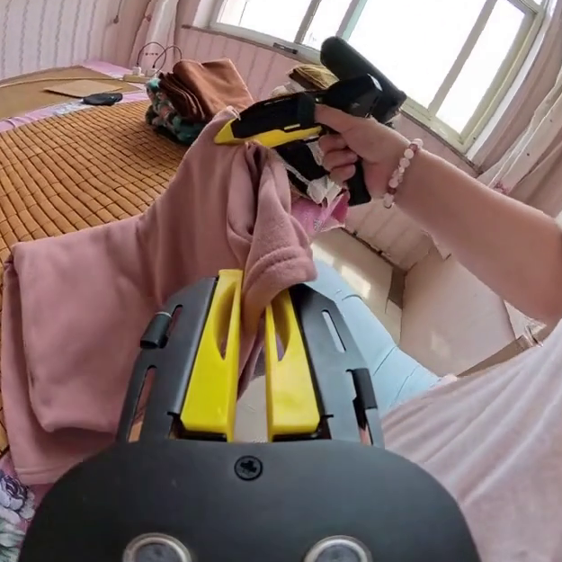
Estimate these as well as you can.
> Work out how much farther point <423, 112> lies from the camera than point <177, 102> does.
74.5cm
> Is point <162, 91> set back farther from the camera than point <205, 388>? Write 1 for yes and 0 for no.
1
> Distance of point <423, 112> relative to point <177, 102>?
158.2cm
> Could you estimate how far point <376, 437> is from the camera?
6.1cm
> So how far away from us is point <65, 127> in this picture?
52.4cm
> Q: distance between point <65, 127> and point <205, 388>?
95.3cm
